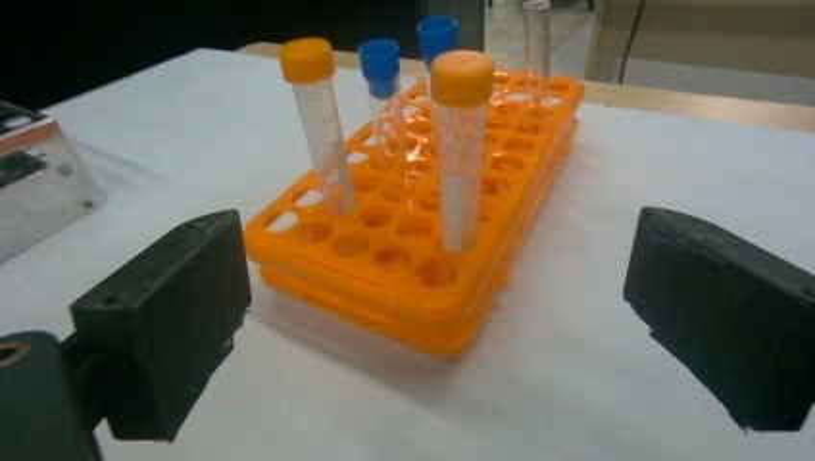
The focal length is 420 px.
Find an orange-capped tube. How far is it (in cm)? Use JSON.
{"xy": [462, 70], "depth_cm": 13.4}
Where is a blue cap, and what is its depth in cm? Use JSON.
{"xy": [377, 50], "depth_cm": 17.1}
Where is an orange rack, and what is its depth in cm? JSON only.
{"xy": [364, 264], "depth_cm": 18.7}
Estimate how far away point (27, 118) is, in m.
0.290
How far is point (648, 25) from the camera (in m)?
1.288
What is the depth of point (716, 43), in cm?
122.4
